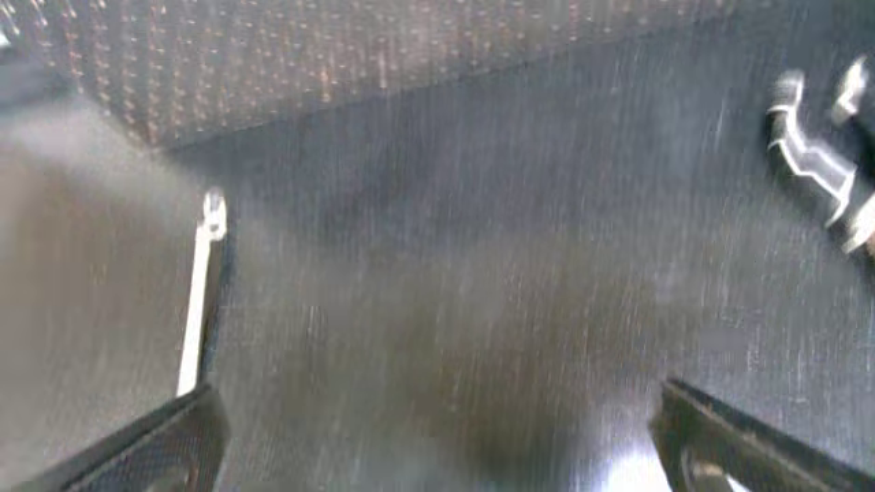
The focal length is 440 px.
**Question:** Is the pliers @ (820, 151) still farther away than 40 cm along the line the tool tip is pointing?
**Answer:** no

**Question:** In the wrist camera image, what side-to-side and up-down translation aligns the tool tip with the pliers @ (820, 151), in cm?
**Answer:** 23.9 right; 0.7 up

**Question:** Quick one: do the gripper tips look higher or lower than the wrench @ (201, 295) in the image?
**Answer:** lower

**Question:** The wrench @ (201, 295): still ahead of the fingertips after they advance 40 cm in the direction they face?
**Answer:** no

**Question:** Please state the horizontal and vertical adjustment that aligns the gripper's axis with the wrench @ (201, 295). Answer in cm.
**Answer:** 18.3 left; 11.1 down

